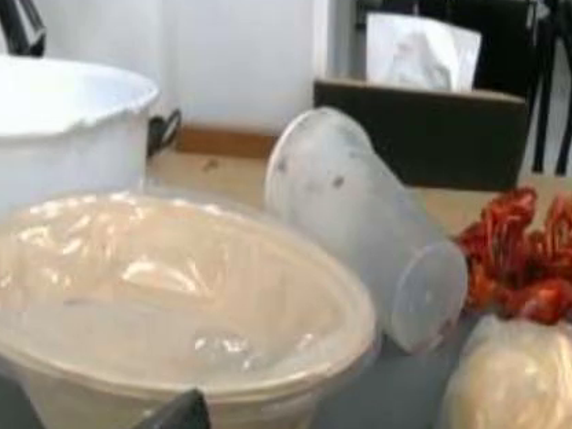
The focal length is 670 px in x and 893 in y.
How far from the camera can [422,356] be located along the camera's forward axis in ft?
1.30

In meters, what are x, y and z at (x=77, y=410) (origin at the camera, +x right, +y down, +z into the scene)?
(-0.075, 0.055, 0.260)

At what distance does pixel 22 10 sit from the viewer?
27.54 inches

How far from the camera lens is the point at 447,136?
2.323 ft

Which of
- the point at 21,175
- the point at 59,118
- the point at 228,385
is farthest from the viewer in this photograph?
the point at 59,118

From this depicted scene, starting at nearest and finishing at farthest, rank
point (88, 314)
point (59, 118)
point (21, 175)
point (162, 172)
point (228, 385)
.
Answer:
point (228, 385)
point (88, 314)
point (21, 175)
point (59, 118)
point (162, 172)

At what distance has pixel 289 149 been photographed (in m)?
0.48

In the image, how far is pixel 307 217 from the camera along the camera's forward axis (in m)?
0.45

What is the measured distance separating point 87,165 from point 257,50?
0.38 meters

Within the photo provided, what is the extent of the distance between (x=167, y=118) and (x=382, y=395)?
49.5 centimetres

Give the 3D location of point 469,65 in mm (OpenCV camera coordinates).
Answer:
(205, -126, 746)

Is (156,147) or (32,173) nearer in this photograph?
(32,173)

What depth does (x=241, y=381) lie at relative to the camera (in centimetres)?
23.2

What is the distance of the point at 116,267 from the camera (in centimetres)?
37.5

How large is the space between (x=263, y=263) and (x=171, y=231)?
2.29 inches

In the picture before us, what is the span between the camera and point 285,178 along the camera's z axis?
1.543ft

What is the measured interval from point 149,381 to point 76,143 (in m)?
0.21

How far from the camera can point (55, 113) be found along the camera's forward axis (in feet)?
1.87

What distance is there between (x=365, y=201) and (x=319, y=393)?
19.4 cm

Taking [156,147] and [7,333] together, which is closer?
[7,333]

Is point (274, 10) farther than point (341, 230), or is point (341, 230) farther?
point (274, 10)

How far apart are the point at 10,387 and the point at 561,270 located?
34.6 cm

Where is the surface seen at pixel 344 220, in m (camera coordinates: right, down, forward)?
(0.037, 0.003, 0.424)
